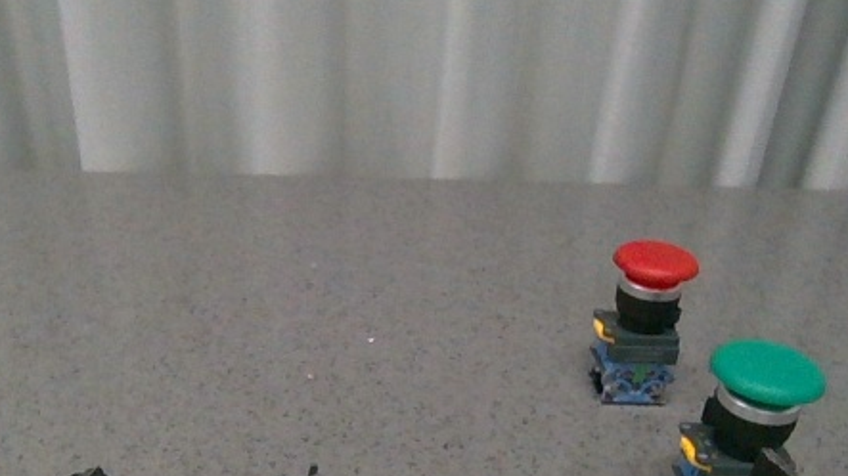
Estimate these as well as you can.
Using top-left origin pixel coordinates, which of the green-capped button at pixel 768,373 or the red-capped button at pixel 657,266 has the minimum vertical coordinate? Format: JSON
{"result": "the red-capped button"}

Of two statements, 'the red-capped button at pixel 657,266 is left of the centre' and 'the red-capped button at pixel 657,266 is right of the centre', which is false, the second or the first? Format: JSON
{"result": "the first"}

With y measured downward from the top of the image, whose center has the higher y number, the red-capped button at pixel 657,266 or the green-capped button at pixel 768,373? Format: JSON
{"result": "the green-capped button"}

